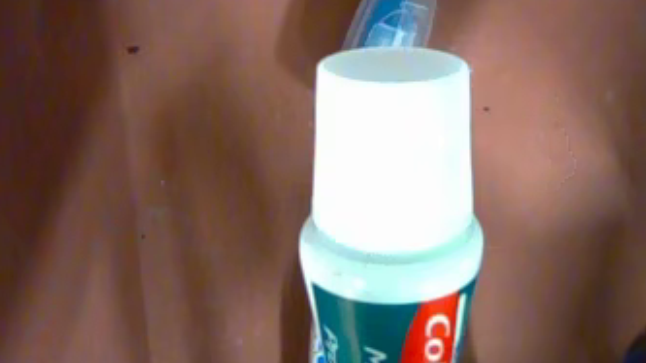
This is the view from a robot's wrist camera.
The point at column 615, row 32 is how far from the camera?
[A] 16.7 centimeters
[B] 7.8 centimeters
A
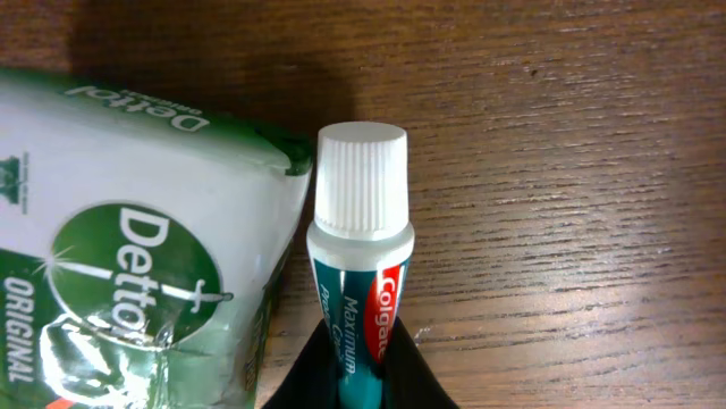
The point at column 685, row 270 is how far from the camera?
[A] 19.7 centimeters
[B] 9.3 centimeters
B
